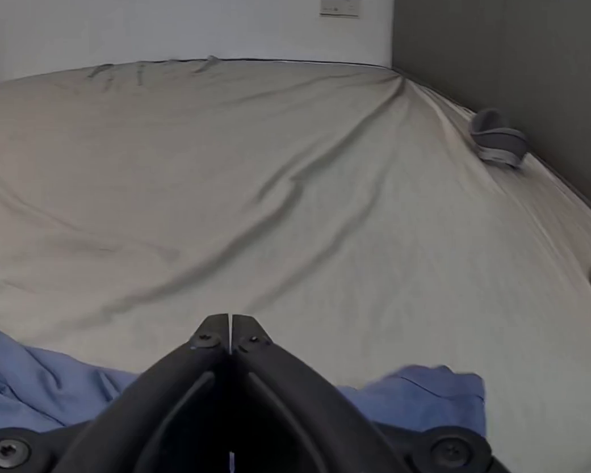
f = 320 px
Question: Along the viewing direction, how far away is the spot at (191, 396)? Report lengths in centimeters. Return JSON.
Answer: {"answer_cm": 7.0}

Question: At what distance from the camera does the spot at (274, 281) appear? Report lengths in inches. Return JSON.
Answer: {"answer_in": 12.7}

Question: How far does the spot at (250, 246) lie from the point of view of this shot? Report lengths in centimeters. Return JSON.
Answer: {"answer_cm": 35.5}

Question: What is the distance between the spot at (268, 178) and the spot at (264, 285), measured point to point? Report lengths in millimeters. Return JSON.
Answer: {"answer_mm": 203}

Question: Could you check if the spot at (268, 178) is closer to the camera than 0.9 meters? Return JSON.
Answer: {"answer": true}

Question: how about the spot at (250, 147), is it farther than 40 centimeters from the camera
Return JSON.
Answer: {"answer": true}

